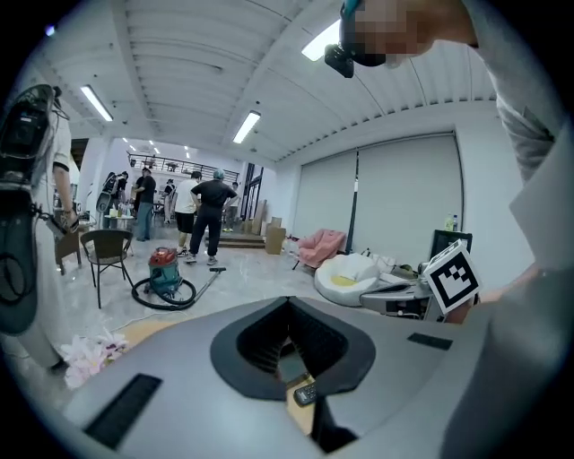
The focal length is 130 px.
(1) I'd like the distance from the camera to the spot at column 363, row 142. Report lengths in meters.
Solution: 2.107 m.
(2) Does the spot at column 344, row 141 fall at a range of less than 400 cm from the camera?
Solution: Yes.
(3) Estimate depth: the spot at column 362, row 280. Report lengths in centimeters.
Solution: 166.2 cm.
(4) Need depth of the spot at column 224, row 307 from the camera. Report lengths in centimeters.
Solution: 116.4 cm.
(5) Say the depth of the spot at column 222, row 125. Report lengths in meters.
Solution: 2.470 m.
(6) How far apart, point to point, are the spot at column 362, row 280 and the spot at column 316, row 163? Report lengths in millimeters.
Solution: 2952 mm.
